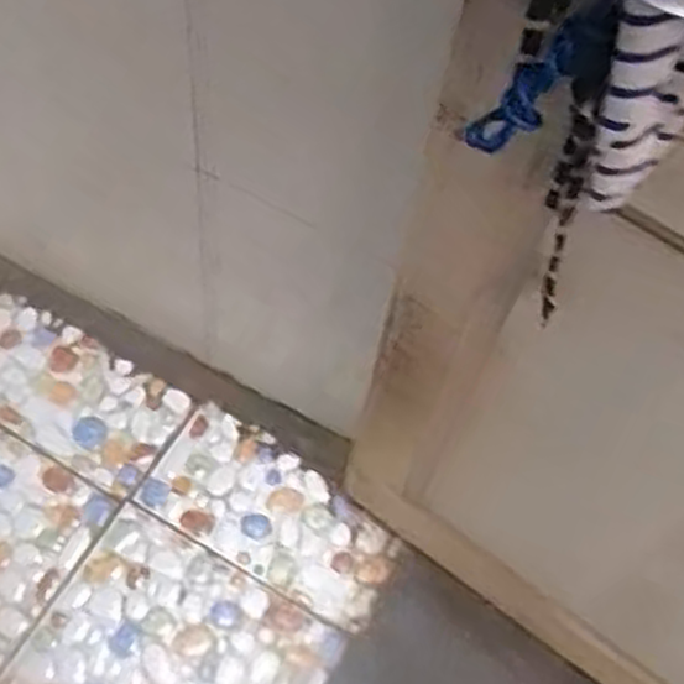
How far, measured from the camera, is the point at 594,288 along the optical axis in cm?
55.4

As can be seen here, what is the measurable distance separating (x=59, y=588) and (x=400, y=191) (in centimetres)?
58.5

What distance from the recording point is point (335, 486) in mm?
1082

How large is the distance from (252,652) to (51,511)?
0.268 metres

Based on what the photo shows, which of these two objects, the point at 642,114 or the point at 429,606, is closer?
the point at 642,114

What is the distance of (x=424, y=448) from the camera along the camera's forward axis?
33.36 inches

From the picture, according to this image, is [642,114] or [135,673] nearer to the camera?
[642,114]

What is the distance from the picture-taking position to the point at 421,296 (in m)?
0.689

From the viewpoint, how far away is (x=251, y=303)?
114.8 centimetres

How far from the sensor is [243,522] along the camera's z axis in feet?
3.503

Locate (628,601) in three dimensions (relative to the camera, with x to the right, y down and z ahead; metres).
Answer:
(0.236, 0.213, 0.810)

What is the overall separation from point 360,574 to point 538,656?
199 mm

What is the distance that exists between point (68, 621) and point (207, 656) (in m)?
0.152

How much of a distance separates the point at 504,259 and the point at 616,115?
223 millimetres

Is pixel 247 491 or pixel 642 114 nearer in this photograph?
pixel 642 114

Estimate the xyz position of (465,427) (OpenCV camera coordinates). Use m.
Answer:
(0.098, 0.067, 0.772)

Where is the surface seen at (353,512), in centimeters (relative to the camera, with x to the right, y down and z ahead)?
(1.2, 18.7, 107.2)

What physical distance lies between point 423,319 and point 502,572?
0.359 m

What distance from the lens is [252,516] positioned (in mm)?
1071

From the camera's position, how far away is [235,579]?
104.0 centimetres

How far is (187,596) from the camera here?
1.031m
